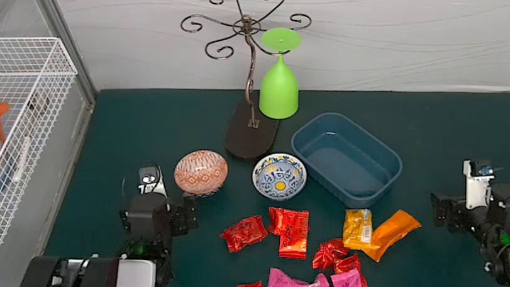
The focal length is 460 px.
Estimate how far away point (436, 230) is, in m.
0.912
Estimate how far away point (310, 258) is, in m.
0.929
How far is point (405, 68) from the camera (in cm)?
120.3
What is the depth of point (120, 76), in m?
1.227
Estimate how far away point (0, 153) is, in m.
0.611
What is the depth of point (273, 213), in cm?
98.0
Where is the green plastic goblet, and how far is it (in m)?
(278, 95), 0.926 m
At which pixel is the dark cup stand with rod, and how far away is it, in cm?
(250, 135), 113.8 cm
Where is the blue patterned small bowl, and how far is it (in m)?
(275, 175), 1.065 m
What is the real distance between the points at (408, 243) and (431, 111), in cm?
40.9
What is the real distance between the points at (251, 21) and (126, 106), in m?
0.480
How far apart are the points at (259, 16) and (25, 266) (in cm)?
72.3
